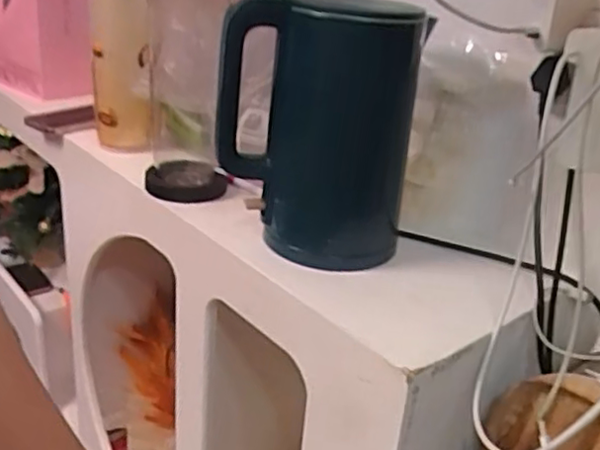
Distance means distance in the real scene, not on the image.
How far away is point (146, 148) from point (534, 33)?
52.8 centimetres

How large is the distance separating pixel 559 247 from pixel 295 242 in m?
0.254

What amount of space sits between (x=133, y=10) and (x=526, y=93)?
0.456 metres

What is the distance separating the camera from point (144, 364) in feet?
3.800

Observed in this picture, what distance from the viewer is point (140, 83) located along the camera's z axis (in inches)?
33.64

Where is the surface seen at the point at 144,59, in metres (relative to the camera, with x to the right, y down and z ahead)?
(-0.194, -0.206, 0.814)

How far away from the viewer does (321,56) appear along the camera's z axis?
0.609m

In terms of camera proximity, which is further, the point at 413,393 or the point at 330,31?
the point at 330,31

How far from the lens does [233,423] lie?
0.963 metres

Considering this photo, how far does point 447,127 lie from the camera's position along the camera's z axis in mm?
689

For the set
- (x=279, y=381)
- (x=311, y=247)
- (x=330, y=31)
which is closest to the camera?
(x=330, y=31)

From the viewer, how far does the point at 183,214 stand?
2.401ft

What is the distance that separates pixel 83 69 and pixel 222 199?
0.460 m

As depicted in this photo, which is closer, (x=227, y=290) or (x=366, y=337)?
(x=366, y=337)

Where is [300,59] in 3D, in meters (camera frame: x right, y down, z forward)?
(0.000, -0.159, 0.627)

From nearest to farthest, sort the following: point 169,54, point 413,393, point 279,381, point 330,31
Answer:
point 413,393, point 330,31, point 169,54, point 279,381

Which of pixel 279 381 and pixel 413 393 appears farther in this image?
pixel 279 381

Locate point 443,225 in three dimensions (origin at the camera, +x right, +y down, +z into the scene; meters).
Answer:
(0.157, 0.000, 0.713)

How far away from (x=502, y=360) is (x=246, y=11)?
1.291 ft

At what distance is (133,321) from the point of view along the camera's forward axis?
1149 mm

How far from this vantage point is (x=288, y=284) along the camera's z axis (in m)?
0.609

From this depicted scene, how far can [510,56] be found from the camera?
64.4 centimetres

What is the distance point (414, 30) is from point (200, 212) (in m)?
0.325
